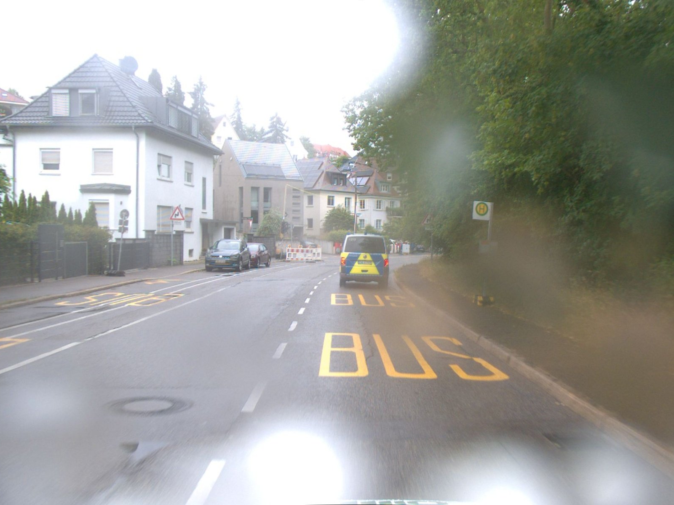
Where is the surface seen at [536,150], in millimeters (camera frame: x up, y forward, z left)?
(2345, 16138, -4776)

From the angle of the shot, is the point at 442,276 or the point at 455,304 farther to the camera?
the point at 442,276

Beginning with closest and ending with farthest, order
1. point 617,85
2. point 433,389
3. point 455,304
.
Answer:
point 433,389
point 617,85
point 455,304

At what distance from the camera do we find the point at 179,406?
21.4 feet

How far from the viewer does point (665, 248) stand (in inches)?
511

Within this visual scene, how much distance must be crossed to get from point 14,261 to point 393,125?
22077 millimetres

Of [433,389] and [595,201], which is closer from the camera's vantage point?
[433,389]

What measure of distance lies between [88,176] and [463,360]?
110ft

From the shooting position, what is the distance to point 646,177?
11627 mm

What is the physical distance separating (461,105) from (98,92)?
22.7 metres

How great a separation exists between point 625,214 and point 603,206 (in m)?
1.29

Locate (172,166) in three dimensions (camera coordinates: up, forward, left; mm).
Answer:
(5127, 42483, 10169)

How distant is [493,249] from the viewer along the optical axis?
2157 cm

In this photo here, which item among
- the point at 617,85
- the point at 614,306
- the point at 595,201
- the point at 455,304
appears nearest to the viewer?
the point at 614,306

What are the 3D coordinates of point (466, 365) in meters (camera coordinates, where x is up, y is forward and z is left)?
(-1.46, 9.20, -1.77)

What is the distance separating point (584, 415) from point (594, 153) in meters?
7.66

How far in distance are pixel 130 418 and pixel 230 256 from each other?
29.7 m

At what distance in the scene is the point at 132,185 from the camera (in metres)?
38.5

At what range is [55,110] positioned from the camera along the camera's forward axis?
38845 mm

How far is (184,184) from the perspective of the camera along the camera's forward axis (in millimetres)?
44305

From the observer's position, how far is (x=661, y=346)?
329 inches

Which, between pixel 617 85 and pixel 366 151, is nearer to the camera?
pixel 617 85

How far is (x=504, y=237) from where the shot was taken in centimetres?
2068
